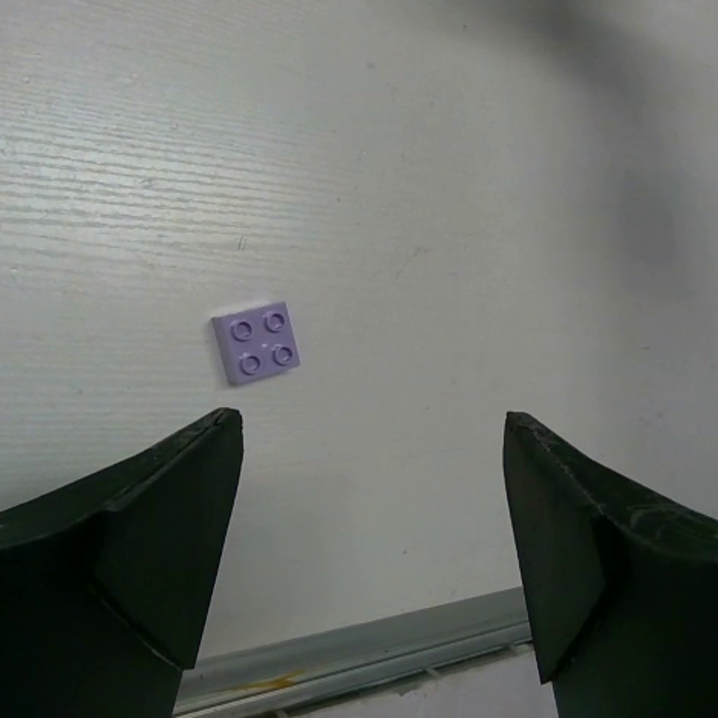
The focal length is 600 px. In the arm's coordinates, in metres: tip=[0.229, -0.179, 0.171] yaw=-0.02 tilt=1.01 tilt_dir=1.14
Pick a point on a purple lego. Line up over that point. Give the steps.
Purple lego: pixel (257, 346)
Where the gripper would land: (205, 392)
Gap right in the picture ≈ 0.019 m
Gap up in the picture ≈ 0.021 m
Picture right, in the arm's axes = (cos(yaw), sin(yaw)) = (cos(-0.02), sin(-0.02)) = (1.000, -0.020)
Picture up, in the arm's axes = (-sin(yaw), cos(yaw)) = (0.020, 1.000)
Move = gap right · picture right + gap up · picture up = 0.019 · (1.000, -0.020) + 0.021 · (0.020, 1.000) = (0.019, 0.021) m
New position = tip + move = (0.229, -0.179) + (0.019, 0.021) = (0.248, -0.158) m
Distance to move = √(0.019² + 0.021²) = 0.028 m
Lined up already (within 0.02 m)? 0.028 ≥ 0.02, so no
